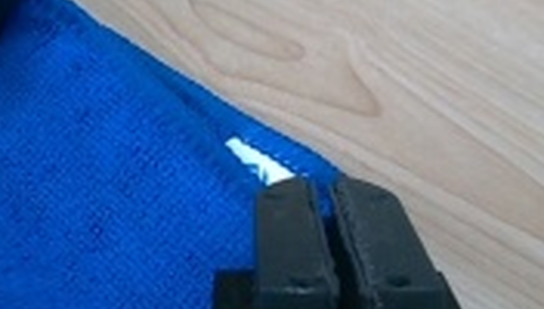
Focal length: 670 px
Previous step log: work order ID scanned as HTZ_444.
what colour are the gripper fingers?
Black

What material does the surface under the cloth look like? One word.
Wood

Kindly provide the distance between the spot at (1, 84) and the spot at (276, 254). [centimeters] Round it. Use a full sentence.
The direct distance between the spot at (1, 84) and the spot at (276, 254) works out to 10 centimetres.

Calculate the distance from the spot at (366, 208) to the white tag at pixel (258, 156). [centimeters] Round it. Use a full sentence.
In the real scene, the spot at (366, 208) and the white tag at pixel (258, 156) are separated by 4 centimetres, point to point.

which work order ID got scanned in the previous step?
HTZ_444

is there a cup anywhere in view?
No, there's no cup in view.

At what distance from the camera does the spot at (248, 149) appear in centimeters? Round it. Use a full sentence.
The distance between the lens and the spot at (248, 149) is 13 centimetres.

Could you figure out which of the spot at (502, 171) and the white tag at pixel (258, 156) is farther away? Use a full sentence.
Of the spot at (502, 171) and the white tag at pixel (258, 156), the one with the larger depth is the spot at (502, 171).

